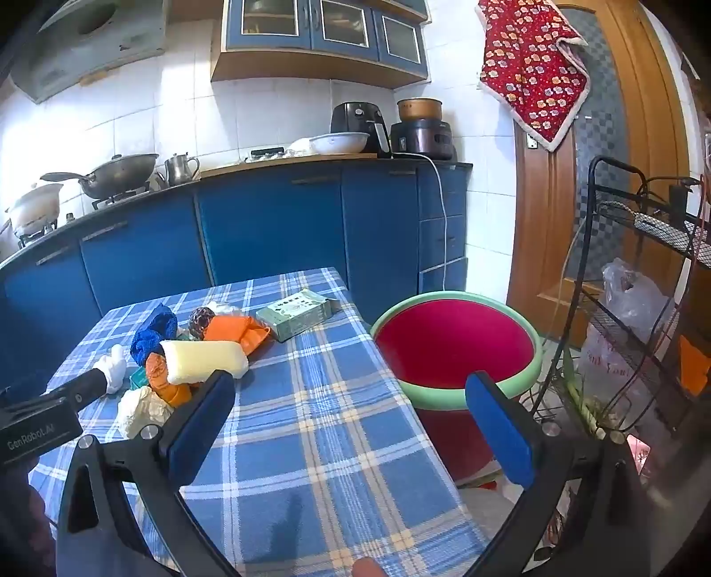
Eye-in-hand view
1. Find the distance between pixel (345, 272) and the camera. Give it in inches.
around 38.5 inches
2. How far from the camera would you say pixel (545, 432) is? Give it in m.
around 0.060 meters
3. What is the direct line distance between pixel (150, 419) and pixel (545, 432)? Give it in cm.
around 27.3 centimeters
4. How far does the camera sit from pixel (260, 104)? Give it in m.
around 1.010 meters
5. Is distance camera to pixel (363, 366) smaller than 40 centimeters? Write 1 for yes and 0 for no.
1
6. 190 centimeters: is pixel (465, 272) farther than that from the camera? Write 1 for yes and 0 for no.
0
